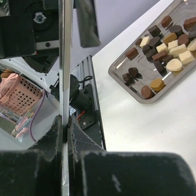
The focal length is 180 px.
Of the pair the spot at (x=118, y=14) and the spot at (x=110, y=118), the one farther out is the spot at (x=118, y=14).
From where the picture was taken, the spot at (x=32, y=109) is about 91.9 centimetres away.
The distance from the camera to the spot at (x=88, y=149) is 7.8 centimetres.
